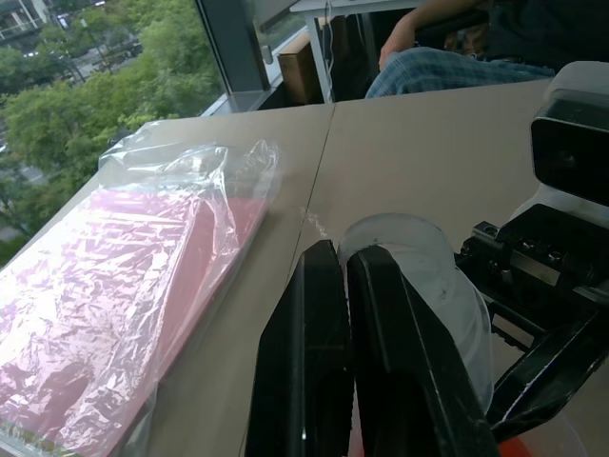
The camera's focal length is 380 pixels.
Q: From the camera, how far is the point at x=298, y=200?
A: About 41.3 centimetres.
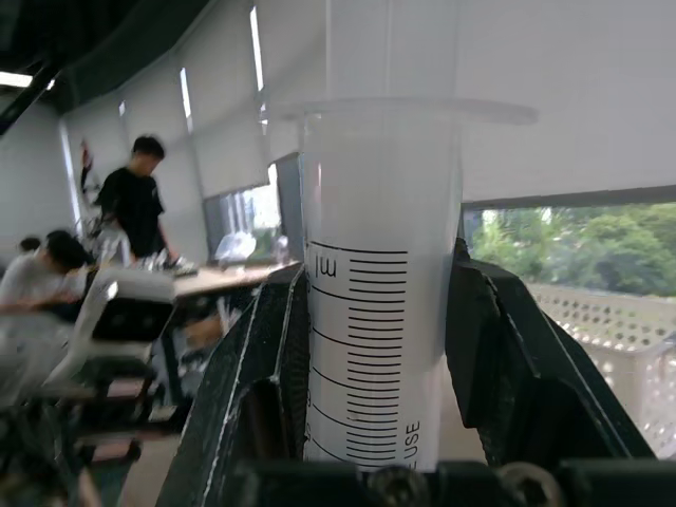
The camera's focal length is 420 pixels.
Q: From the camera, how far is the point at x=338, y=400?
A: About 9.4 centimetres.
